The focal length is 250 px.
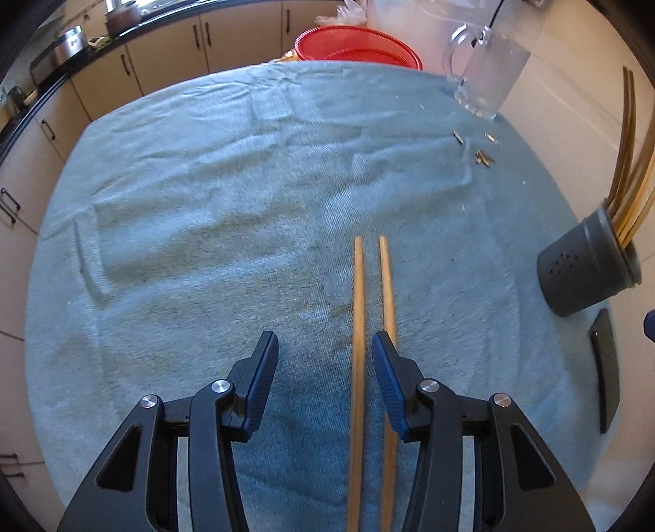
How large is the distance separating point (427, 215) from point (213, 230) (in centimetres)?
15.9

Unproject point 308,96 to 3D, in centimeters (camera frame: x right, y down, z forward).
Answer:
(-1.9, -20.0, 23.4)

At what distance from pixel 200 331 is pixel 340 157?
17.0 centimetres

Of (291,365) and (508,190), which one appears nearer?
(291,365)

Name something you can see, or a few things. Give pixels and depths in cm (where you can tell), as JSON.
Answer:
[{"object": "blue towel", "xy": [205, 205], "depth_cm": 16.7}, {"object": "holder", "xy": [586, 270]}, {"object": "red basin", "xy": [356, 45]}, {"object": "glass mug", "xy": [487, 70]}]

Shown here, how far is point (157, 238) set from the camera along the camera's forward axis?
15.3cm

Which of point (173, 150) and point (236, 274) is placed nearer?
point (236, 274)

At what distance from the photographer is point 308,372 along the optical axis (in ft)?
0.437

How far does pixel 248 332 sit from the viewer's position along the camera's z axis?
138 mm

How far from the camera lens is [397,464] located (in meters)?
0.114

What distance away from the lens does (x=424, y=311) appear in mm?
153

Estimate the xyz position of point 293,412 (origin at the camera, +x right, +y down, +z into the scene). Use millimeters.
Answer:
(-18, 78, 124)

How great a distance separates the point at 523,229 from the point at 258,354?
26.4 cm

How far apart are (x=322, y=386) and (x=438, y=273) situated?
10.8cm

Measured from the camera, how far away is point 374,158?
20.1 cm

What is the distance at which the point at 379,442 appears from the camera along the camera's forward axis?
120 mm

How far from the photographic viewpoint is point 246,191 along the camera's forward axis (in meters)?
0.175

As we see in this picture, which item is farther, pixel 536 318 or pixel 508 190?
pixel 508 190
